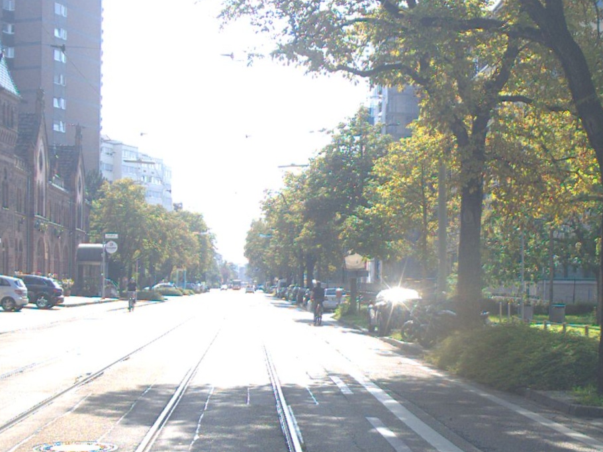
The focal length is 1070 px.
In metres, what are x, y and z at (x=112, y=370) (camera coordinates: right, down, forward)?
(-3.47, 2.54, 19.62)

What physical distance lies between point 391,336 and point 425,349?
6504mm

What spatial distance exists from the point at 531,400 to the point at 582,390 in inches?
35.5

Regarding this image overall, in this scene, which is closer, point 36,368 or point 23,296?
point 36,368

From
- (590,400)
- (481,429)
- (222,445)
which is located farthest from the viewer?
(590,400)

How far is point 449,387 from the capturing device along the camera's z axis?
17.4 m

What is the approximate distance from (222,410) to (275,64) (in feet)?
40.1

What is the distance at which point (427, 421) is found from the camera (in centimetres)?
1275

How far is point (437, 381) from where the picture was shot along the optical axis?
1880cm

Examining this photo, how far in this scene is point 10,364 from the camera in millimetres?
21062

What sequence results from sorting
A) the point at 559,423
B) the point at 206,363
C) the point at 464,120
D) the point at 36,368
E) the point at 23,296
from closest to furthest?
the point at 559,423 → the point at 36,368 → the point at 206,363 → the point at 464,120 → the point at 23,296

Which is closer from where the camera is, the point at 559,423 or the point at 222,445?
the point at 222,445

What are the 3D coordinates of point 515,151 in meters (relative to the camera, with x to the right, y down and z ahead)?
(4.96, -1.64, 24.77)

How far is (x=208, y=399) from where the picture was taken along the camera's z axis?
14.8 metres

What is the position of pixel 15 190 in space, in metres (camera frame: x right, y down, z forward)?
(-17.55, -2.03, 66.34)

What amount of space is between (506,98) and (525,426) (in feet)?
50.0

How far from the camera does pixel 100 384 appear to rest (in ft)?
54.0

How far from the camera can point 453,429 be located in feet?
39.4

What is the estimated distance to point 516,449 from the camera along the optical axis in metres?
10.5

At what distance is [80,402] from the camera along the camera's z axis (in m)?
14.0

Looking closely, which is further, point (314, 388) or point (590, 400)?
point (314, 388)

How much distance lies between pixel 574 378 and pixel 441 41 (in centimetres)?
564

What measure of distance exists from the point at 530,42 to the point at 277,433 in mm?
8193
